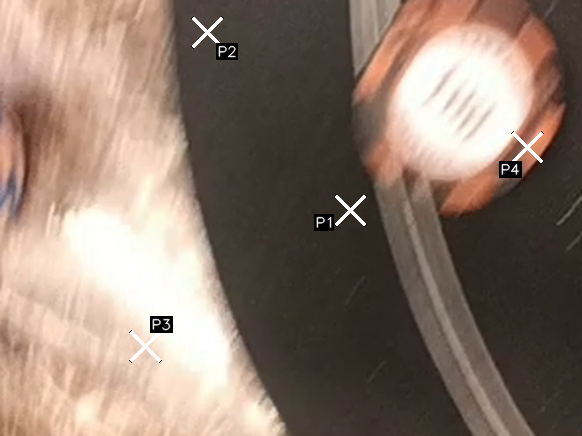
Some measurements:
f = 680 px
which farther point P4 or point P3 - Point P3.
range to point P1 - 15.0 centimeters.
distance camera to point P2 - 14.9 centimeters.
